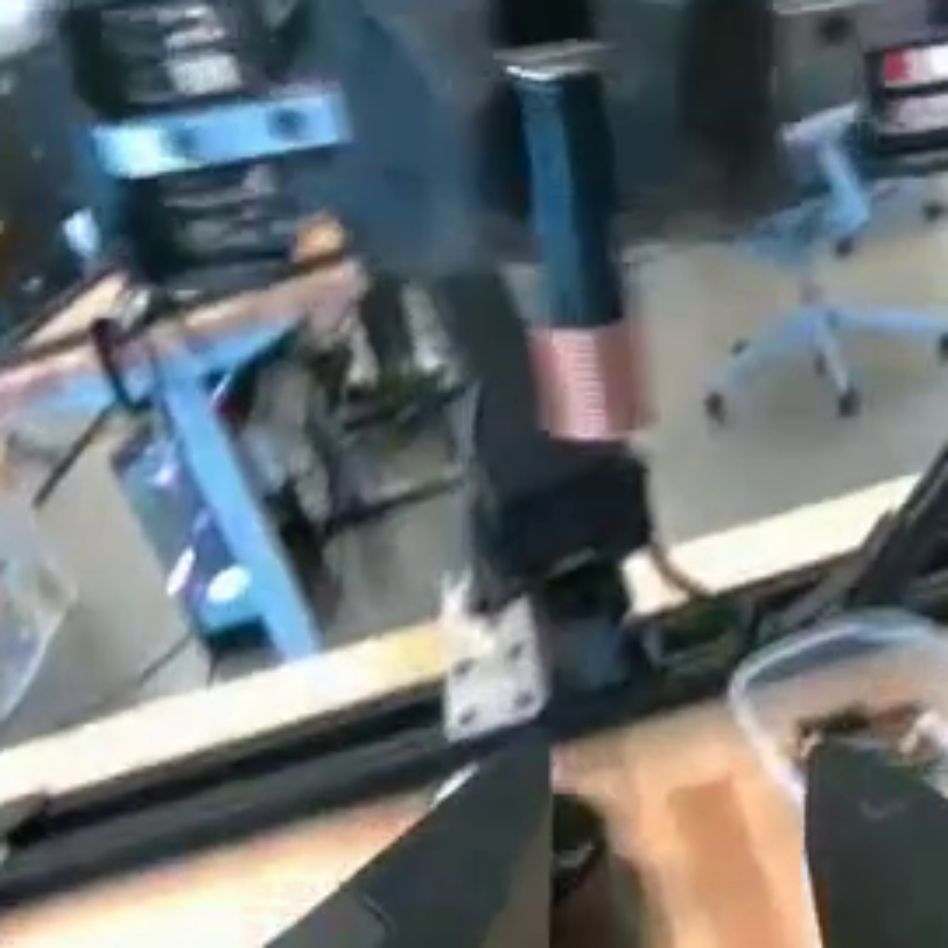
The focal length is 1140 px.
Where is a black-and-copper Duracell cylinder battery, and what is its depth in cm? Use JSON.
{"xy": [582, 334], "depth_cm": 19.7}
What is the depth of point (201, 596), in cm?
226.5
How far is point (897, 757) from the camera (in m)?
0.47
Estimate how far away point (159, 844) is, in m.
0.57
